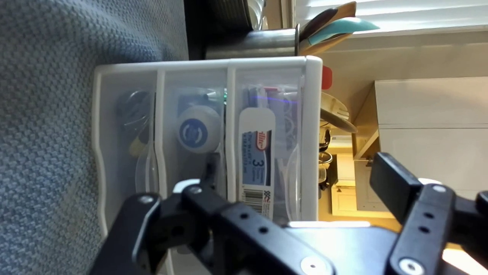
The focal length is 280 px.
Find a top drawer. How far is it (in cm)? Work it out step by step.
Position in the image: (422, 103)
Endpoints: (431, 78), (431, 127)
Apparent size = 127 - 78 = 49 px
Actual size: about 26.3 cm
Distance from the camera = focal length * actual size / apparent size = 280 * 26.3 / 49 = 150.3 cm
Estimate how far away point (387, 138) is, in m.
1.51
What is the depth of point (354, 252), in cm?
8.4
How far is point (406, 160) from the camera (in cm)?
147.5
